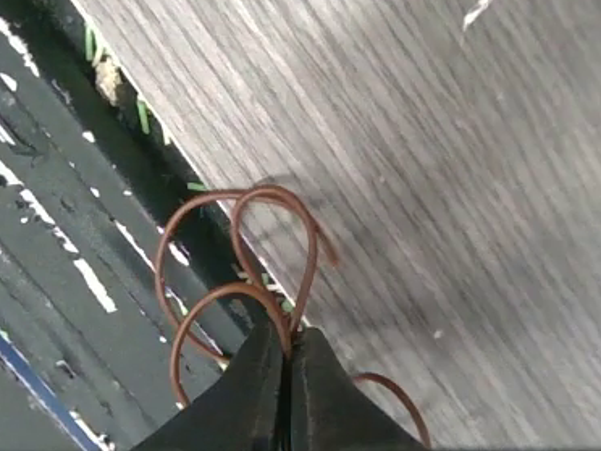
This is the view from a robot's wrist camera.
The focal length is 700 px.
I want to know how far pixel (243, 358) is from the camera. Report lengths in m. approx. 0.120 m
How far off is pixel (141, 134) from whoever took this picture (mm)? approx. 155 mm
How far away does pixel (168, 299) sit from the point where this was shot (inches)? approx. 6.4 in
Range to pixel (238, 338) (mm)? approx. 163 mm
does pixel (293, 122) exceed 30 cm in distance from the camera no
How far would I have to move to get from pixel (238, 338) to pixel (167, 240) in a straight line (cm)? approx. 2.9 cm
